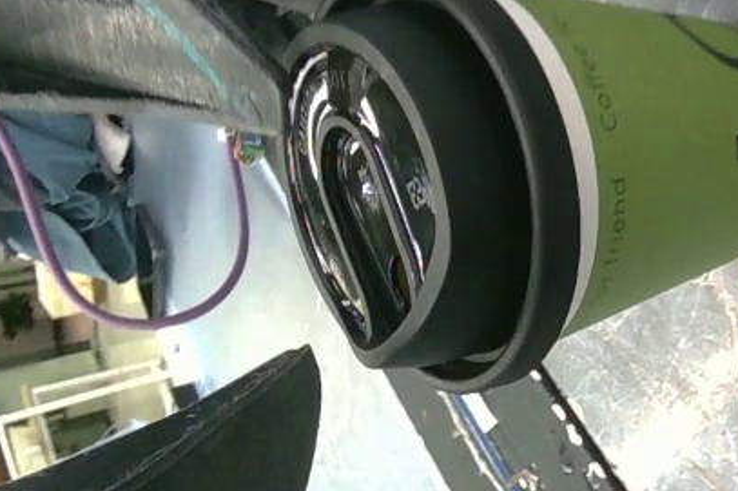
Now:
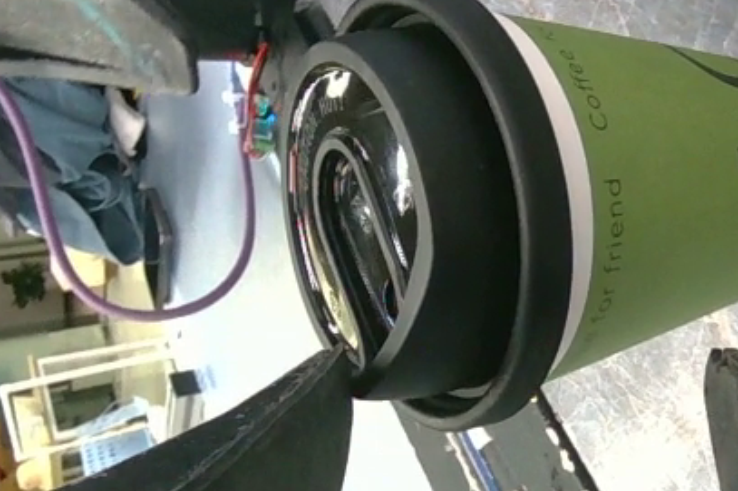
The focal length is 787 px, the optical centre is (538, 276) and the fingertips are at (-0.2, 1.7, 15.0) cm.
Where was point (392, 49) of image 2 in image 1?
[393, 29]
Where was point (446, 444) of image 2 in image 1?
[454, 431]
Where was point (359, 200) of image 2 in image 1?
[366, 176]
